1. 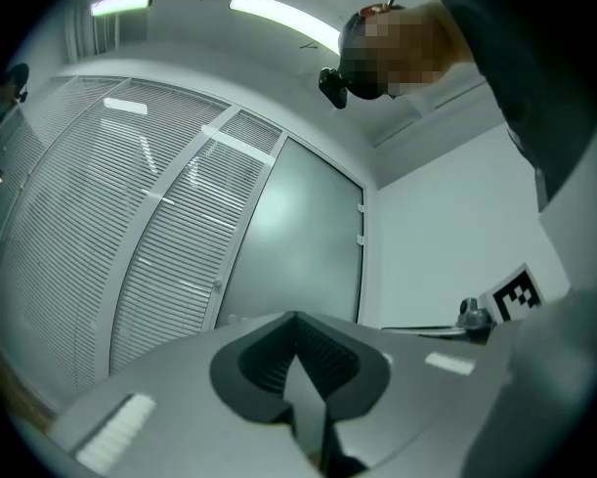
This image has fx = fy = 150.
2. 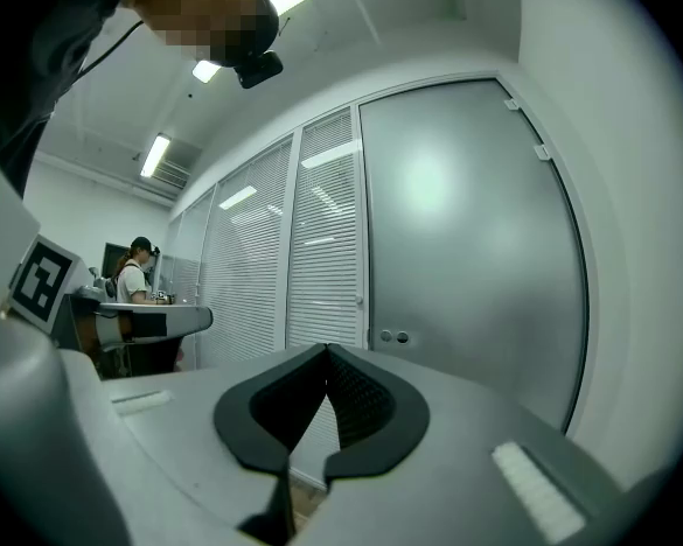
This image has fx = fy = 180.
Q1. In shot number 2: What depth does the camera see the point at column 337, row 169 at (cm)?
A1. 79.2 cm.

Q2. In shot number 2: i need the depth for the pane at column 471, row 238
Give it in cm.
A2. 53.1 cm.

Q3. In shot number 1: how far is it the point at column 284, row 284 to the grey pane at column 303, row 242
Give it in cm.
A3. 25.4 cm.

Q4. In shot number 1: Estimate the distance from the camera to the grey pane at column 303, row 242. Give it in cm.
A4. 81.7 cm.

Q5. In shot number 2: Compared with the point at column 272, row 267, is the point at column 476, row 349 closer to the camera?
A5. Yes.

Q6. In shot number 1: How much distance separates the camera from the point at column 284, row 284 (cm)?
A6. 69.7 cm.

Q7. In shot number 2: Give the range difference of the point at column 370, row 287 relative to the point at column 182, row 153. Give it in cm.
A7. -129.6 cm.

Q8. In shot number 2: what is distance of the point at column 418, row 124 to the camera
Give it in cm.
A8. 64.2 cm.

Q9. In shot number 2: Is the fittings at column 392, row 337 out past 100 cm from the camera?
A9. No.

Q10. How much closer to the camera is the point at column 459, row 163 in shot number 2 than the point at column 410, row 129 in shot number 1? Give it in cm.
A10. 69.5 cm.

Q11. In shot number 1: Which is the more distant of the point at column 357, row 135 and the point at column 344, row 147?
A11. The point at column 357, row 135.

